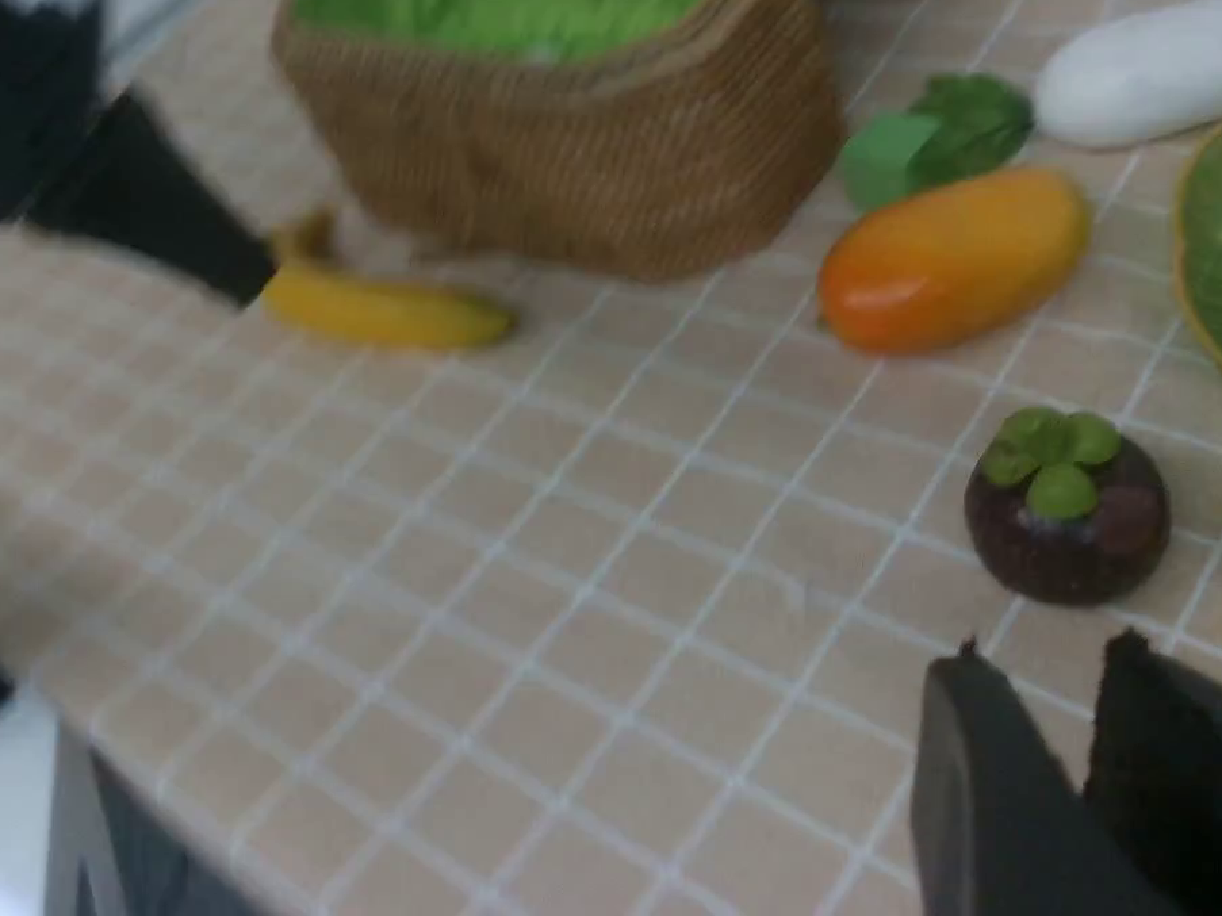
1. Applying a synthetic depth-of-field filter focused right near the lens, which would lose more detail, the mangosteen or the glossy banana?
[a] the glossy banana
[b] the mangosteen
a
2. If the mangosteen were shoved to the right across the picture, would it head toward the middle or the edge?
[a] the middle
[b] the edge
b
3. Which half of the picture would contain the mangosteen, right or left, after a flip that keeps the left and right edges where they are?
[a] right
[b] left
a
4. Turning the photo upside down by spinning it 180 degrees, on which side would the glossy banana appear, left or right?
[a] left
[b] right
b
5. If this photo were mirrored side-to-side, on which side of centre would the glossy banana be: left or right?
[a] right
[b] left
a
